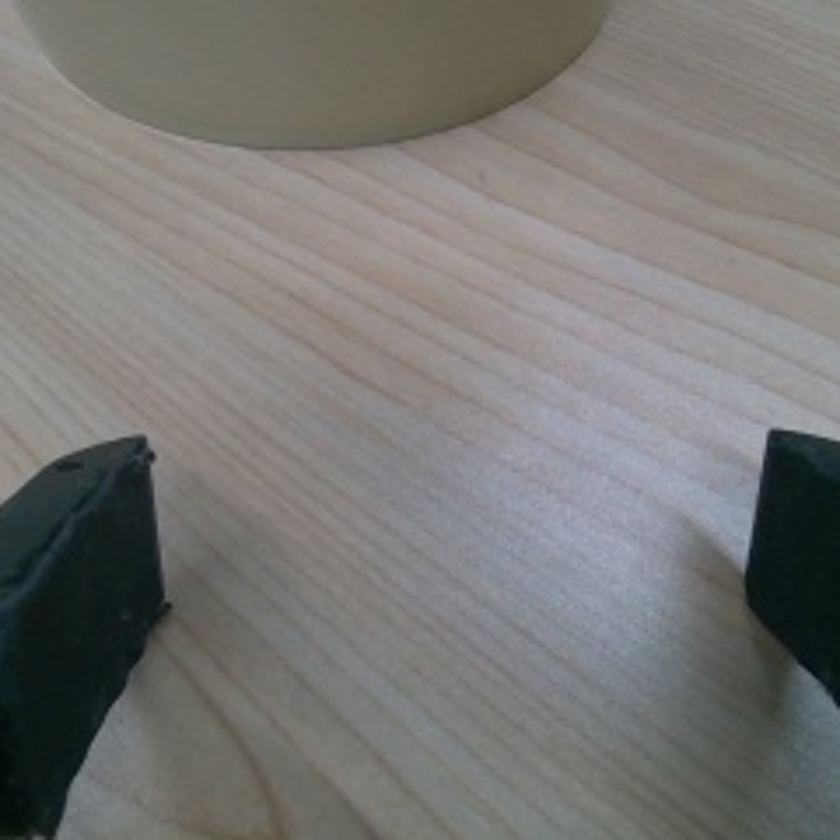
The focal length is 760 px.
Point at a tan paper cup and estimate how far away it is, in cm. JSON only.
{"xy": [281, 75], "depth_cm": 12.8}
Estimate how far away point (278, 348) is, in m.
0.120
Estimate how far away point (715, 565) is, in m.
0.103
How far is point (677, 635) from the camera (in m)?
0.099
